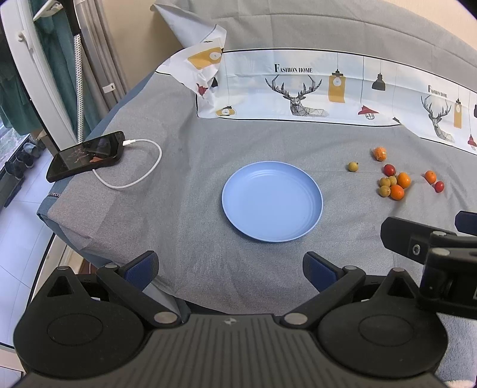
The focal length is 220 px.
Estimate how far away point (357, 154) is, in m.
0.51
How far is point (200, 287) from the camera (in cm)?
35.3
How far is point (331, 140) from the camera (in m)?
0.55
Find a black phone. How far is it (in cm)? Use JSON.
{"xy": [103, 151], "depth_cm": 32.2}
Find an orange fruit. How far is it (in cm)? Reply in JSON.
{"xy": [396, 190], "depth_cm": 40.9}
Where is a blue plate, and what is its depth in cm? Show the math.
Position in the image: (272, 201)
Opposite edges: (221, 201), (322, 201)
Size in pixels = 322 − 221 = 101 px
Real size ≈ 19.9 cm
Distance = focal length × real size ÷ size in pixels = 220 × 19.9 ÷ 101 = 43.3 cm
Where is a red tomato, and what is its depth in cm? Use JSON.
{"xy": [388, 170], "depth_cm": 45.6}
